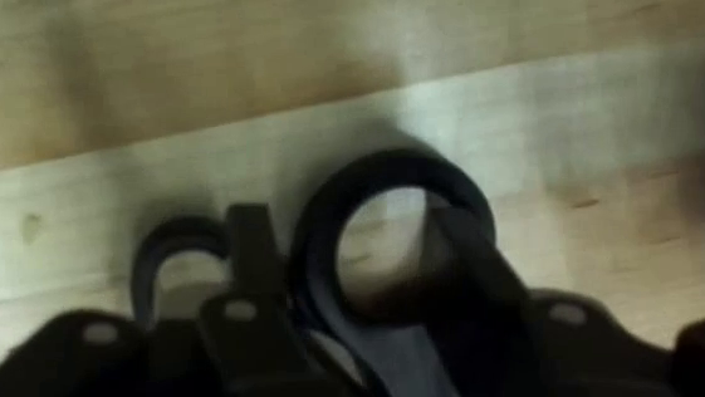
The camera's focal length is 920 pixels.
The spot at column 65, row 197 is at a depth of 17.1 cm.
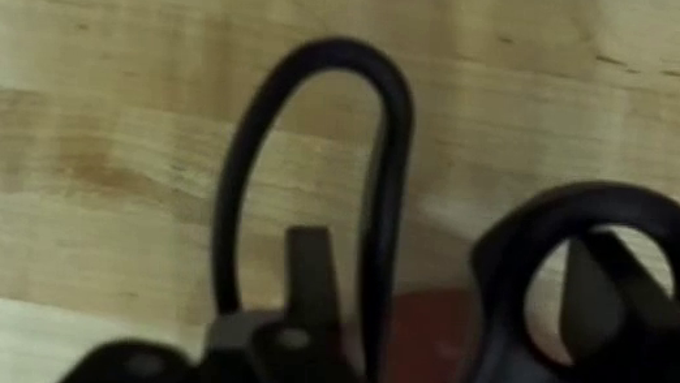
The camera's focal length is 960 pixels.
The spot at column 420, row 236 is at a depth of 24.7 cm.
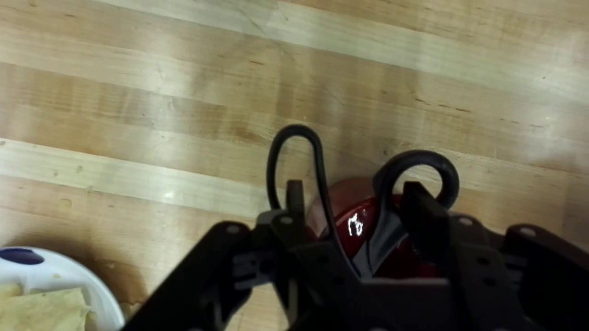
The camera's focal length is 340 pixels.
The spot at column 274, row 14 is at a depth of 23.5 cm.
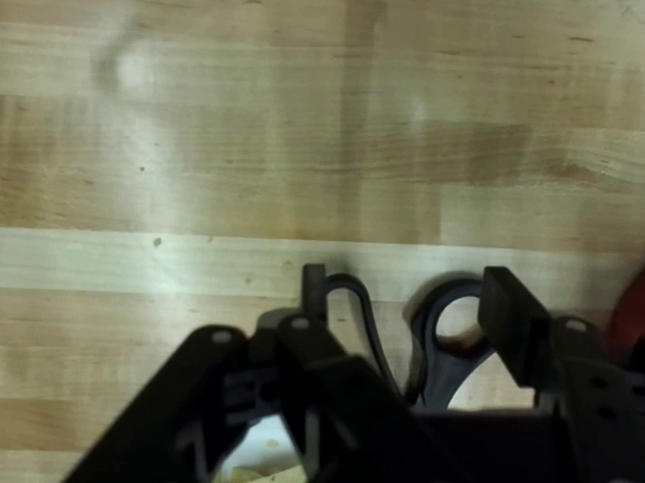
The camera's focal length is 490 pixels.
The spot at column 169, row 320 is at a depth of 21.5 cm.
